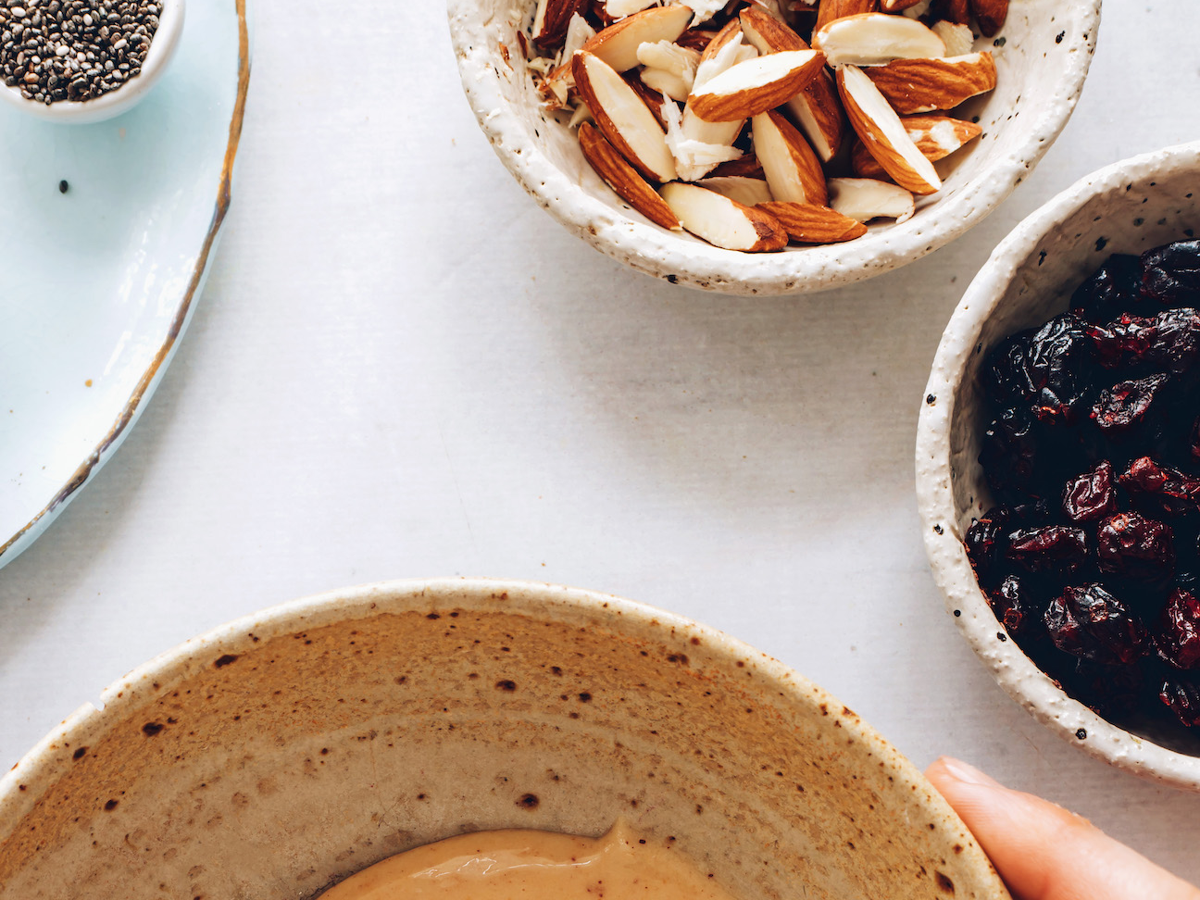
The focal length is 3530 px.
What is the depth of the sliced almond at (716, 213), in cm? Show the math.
Opposite edges: (661, 194), (786, 245)
Real size ≈ 2.3 cm
Apparent size = sqrt((786 - 661)^2 + (245 - 194)^2) = 135 px
Distance = focal length * real size / apparent size = 3530 * 2.3 / 135 = 60.1 cm
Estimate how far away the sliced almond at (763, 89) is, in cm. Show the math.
Opposite edges: (690, 110), (824, 60)
Real size ≈ 2.4 cm
Apparent size = sqrt((824 - 690)^2 + (110 - 60)^2) = 143 px
Distance = focal length * real size / apparent size = 3530 * 2.4 / 143 = 59.2 cm
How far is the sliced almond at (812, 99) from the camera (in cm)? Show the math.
Opposite edges: (753, 3), (831, 158)
Real size ≈ 3.0 cm
Apparent size = sqrt((831 - 753)^2 + (158 - 3)^2) = 174 px
Distance = focal length * real size / apparent size = 3530 * 3.0 / 174 = 60.9 cm
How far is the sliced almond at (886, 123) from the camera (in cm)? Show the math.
Opposite edges: (837, 68), (926, 194)
Real size ≈ 2.6 cm
Apparent size = sqrt((926 - 837)^2 + (194 - 68)^2) = 154 px
Distance = focal length * real size / apparent size = 3530 * 2.6 / 154 = 59.6 cm
